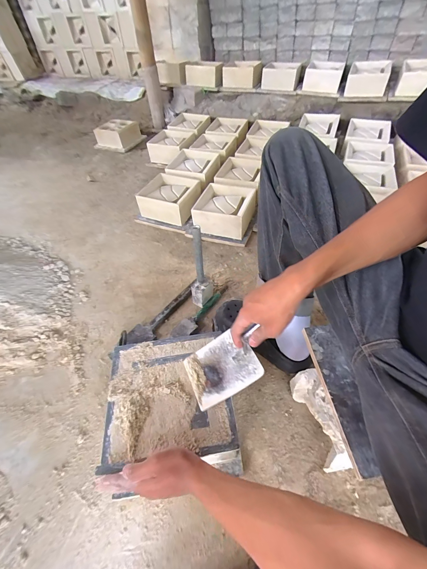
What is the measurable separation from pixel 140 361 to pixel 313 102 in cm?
183.5

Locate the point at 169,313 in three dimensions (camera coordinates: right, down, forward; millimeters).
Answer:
(-134, 88, 753)

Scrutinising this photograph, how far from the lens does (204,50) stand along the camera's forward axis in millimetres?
1983

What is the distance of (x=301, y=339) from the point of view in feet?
1.94

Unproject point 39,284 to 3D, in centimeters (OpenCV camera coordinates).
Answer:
(-57.6, 0.2, 82.5)

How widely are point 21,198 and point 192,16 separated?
70.39 inches

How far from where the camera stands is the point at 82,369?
2.196ft

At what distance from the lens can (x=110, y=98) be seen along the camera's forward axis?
174.1 centimetres

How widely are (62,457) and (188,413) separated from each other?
0.32 metres

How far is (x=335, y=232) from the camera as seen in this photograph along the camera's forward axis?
1.359 ft

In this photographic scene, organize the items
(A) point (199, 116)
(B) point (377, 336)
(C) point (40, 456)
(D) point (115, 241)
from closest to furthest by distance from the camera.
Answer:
1. (B) point (377, 336)
2. (C) point (40, 456)
3. (D) point (115, 241)
4. (A) point (199, 116)

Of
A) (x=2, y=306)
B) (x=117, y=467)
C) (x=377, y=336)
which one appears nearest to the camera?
(x=377, y=336)

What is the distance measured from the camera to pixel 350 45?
5.085ft

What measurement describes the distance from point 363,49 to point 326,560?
89.25 inches

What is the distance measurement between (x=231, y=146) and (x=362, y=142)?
0.68 metres

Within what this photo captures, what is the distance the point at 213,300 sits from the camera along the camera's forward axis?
773mm

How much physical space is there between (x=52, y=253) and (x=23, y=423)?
2.006 feet

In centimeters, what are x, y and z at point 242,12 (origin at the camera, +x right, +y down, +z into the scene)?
(19.7, -183.8, 168.3)

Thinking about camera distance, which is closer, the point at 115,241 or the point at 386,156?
the point at 115,241

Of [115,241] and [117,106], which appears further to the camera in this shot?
[117,106]

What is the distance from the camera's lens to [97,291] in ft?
2.81

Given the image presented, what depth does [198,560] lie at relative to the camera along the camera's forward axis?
0.43 m

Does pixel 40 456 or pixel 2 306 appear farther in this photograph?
pixel 2 306
